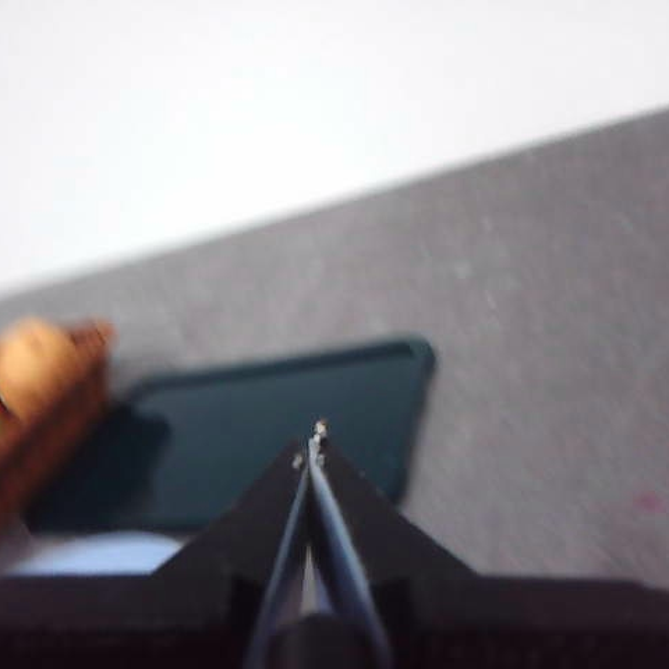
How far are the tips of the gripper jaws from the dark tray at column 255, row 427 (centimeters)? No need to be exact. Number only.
29
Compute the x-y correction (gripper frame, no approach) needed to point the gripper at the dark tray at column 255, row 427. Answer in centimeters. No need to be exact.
left: 4, down: 14
